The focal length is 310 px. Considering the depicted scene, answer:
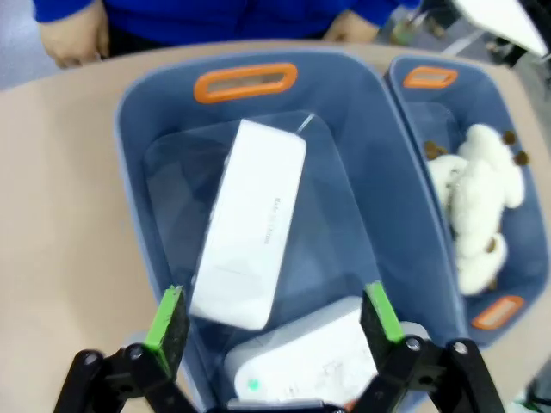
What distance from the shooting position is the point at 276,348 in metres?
0.194

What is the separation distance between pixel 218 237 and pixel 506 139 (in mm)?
330

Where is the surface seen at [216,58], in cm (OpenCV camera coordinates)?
(-3.9, -10.2, 19.0)

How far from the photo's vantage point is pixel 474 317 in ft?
0.892

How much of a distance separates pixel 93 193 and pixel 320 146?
0.696ft

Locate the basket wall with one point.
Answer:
(139, 120)

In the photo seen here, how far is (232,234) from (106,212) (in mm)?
129

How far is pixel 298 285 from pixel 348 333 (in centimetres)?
6.7

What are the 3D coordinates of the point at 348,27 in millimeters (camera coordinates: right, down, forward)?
(107, -271, 396)

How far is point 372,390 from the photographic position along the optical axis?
0.075 m

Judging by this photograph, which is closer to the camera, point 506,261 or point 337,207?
point 337,207

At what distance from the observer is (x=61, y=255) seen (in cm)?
21.5

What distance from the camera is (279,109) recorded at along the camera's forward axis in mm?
275

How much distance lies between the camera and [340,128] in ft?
0.939

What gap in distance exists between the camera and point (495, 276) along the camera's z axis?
1.092 feet

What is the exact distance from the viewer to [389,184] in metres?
0.246

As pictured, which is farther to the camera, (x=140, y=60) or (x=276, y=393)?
(x=140, y=60)
